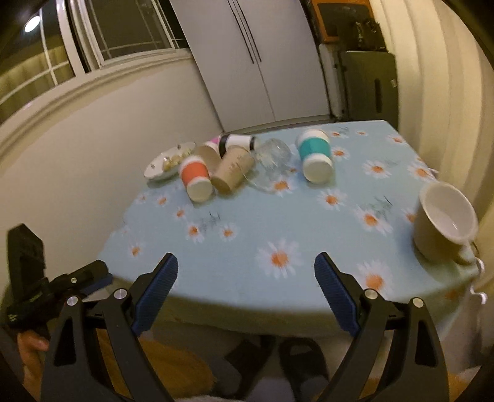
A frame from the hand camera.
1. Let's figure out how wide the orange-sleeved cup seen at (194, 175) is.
0.057 m
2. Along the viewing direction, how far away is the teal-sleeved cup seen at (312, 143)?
0.320 m
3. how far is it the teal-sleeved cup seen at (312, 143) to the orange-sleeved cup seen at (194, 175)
0.244 m
